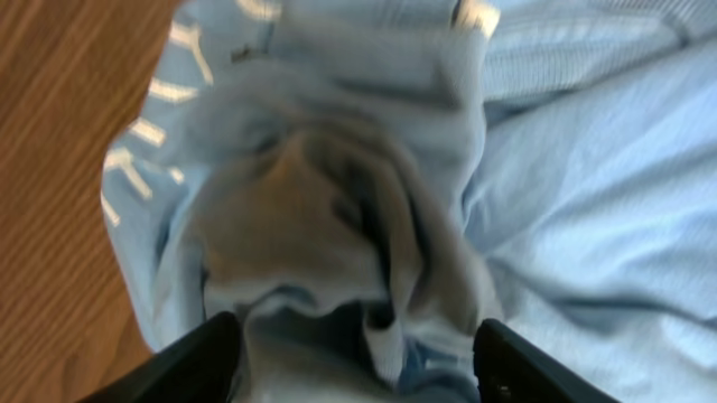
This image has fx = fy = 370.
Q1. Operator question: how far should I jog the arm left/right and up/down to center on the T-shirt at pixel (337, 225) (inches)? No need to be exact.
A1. Lining up the fingers on the T-shirt at pixel (337, 225) means moving them 0 inches to the left and 1 inch up.

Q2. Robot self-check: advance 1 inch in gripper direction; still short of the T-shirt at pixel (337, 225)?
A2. No.

